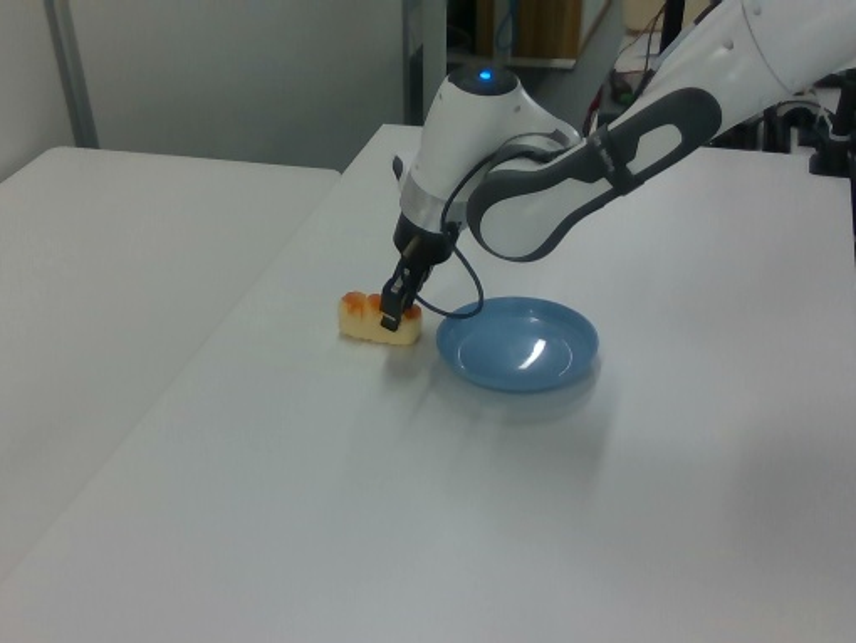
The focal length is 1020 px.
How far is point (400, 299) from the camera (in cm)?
120.9
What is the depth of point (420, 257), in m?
1.194
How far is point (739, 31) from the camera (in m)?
0.892
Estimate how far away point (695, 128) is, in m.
0.919
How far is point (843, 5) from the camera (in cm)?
84.7
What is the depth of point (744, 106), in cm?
92.0
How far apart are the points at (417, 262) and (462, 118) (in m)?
0.201
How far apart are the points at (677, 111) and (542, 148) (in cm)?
15.7
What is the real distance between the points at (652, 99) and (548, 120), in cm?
15.3
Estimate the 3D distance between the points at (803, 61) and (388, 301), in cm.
51.1
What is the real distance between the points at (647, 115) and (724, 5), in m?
0.114
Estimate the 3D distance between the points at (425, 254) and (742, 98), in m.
0.388
